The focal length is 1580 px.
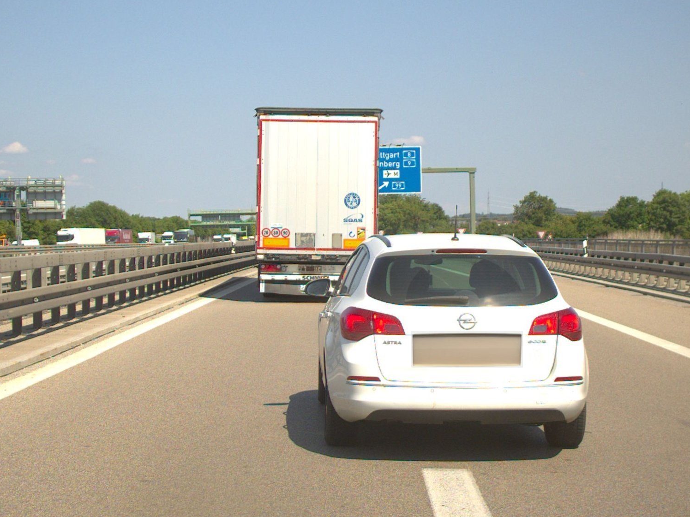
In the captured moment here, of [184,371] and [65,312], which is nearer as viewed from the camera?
[184,371]

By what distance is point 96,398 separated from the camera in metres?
14.1

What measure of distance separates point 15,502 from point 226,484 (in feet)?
4.41

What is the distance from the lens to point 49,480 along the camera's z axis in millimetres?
9612

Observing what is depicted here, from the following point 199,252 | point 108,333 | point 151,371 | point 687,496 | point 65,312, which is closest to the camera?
point 687,496

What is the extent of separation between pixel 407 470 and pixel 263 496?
130cm

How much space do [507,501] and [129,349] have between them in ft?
37.2

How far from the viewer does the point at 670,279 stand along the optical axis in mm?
40684

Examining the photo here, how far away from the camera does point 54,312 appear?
22190 mm

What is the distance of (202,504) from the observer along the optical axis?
347 inches

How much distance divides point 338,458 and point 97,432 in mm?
2670

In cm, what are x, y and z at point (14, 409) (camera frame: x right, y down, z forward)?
(-276, 126, 1316)

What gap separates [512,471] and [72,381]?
6.72m

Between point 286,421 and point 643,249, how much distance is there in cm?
4004

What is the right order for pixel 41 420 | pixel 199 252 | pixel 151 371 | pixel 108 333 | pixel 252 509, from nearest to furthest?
pixel 252 509 → pixel 41 420 → pixel 151 371 → pixel 108 333 → pixel 199 252

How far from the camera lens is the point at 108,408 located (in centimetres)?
1322

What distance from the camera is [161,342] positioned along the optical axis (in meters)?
20.6

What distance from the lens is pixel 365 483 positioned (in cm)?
952

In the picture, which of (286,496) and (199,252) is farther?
(199,252)

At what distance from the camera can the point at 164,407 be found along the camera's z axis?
43.8ft

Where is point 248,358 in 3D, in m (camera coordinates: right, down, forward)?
(-1.13, 1.16, 18.42)

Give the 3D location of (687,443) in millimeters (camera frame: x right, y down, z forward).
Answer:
(2435, 1314, 11331)

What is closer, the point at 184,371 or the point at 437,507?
the point at 437,507
